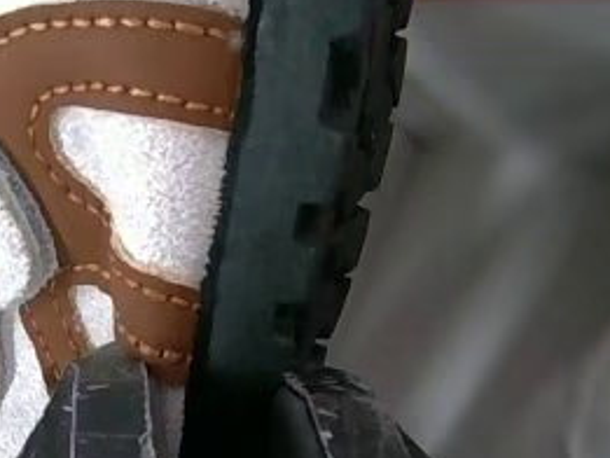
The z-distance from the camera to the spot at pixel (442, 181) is 20.4 cm.
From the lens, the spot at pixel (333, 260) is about 9.9 cm away.
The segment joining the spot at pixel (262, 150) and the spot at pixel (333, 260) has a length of 1.5 cm.
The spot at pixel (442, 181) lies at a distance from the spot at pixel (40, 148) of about 12.1 cm.
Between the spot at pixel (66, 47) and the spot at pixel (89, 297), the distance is 2.6 cm.
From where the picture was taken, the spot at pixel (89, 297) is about 9.9 cm away.
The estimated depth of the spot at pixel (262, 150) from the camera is 9.2 cm.
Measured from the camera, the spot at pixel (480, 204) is 19.8 cm away.
